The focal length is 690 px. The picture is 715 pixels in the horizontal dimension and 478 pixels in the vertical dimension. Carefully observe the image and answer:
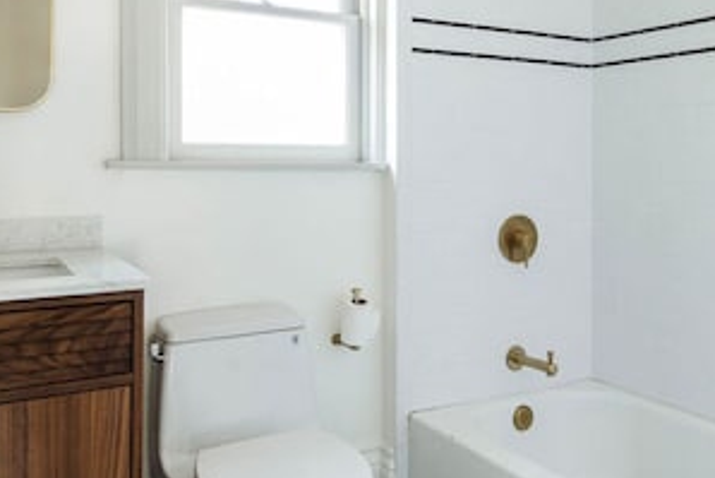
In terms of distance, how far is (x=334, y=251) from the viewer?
2.20 metres

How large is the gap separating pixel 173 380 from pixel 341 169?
2.59ft

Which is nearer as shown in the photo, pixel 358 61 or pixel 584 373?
pixel 358 61

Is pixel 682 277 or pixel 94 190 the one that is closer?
pixel 94 190

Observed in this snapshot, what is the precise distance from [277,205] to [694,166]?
4.55ft

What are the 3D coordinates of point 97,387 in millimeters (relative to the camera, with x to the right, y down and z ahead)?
(-527, 293, 1435)

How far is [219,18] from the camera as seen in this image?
6.59 feet

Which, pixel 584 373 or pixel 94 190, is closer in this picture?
pixel 94 190

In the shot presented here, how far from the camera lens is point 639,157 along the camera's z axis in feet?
8.03

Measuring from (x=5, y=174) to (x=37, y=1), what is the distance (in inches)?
17.6

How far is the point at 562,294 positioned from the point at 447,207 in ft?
2.09

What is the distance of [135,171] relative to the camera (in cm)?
187

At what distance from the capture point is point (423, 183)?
88.6 inches

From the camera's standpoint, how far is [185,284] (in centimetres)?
197

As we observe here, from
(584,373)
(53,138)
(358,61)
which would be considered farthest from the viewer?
(584,373)

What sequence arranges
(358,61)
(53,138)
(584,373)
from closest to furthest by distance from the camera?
(53,138) → (358,61) → (584,373)

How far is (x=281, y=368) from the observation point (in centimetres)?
194

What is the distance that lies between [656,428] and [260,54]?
1.80 metres

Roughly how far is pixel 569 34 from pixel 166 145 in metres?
1.55

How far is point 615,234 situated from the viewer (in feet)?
8.43

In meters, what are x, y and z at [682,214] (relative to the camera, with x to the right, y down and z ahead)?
(1.10, -0.09, 2.33)

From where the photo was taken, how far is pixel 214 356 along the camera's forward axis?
186 cm

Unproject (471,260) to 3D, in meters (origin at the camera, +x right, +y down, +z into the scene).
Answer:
(0.39, 0.06, 2.38)
